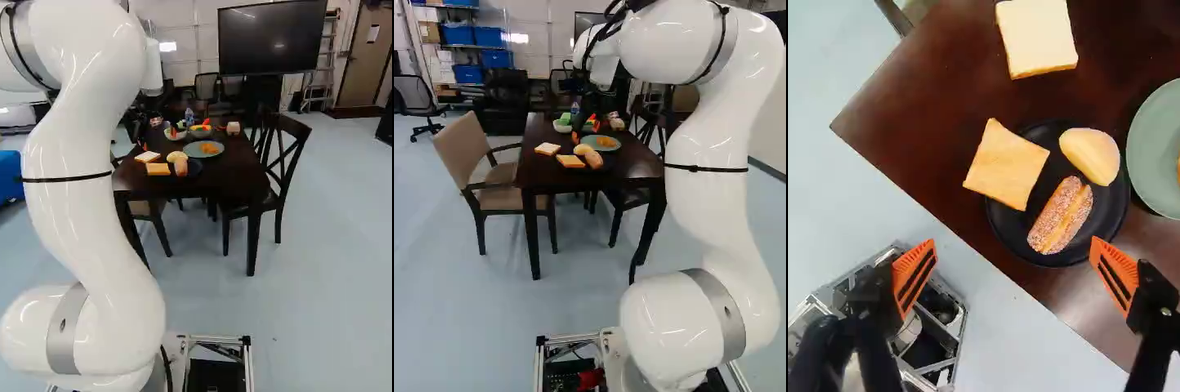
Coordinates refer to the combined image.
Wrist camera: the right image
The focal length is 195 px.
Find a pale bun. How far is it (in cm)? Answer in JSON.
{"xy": [1092, 155], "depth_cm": 29.3}
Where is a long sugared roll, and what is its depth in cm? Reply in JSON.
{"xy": [1061, 216], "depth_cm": 29.6}
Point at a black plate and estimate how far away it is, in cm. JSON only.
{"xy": [1009, 233], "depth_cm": 34.1}
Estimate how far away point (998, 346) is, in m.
1.153
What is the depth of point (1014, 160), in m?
0.307
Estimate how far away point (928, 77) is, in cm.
31.4
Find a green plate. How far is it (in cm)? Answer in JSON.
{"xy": [1152, 185], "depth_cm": 34.8}
